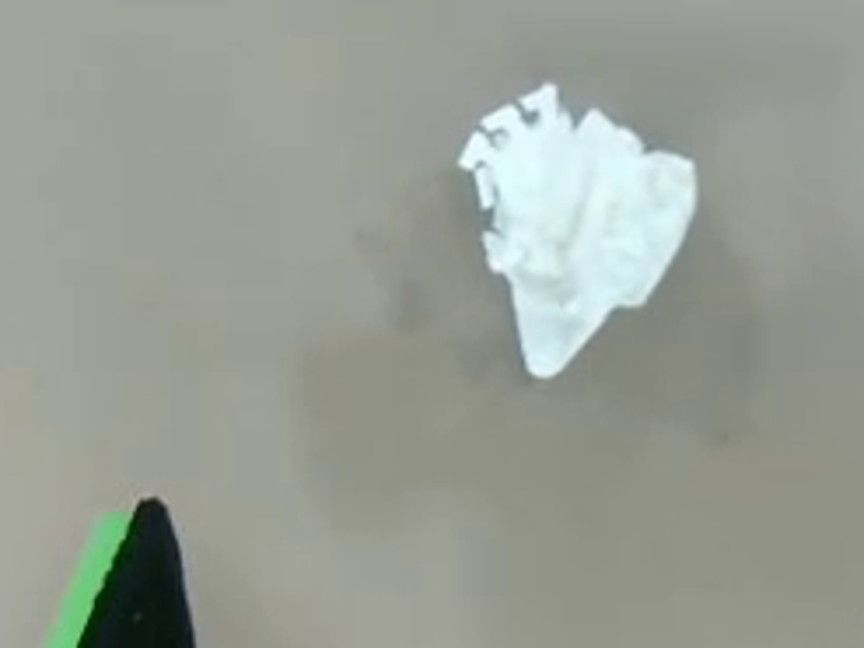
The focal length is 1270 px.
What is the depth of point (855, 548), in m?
0.304
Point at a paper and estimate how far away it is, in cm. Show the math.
Location: (589, 208)
Edge pixels: (544, 90), (624, 307)
Size in pixels = sqrt((624 - 544)^2 + (307 - 90)^2) = 231 px
True size ≈ 5.0 cm
Distance from the camera = focal length * true size / size in pixels = 1270 * 5.0 / 231 = 27.5 cm
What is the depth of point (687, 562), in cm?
30.6
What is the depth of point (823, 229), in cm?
30.7
